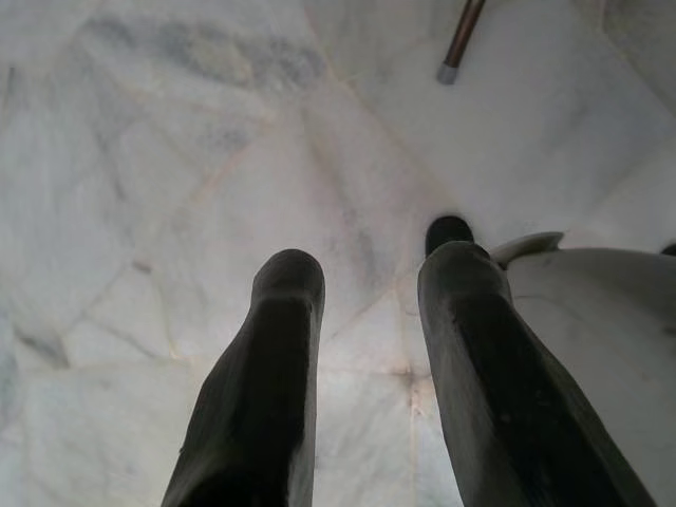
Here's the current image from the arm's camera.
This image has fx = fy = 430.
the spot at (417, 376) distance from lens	599 millimeters
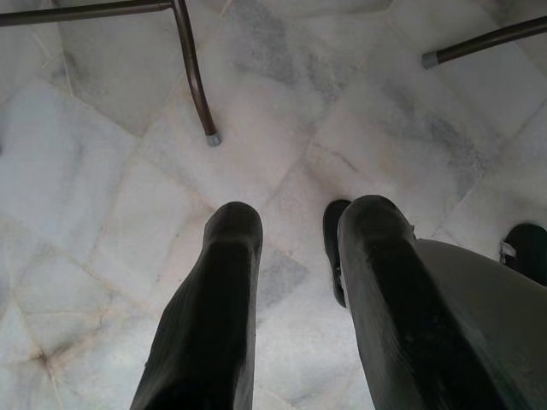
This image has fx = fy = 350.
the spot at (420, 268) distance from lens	67 millimeters
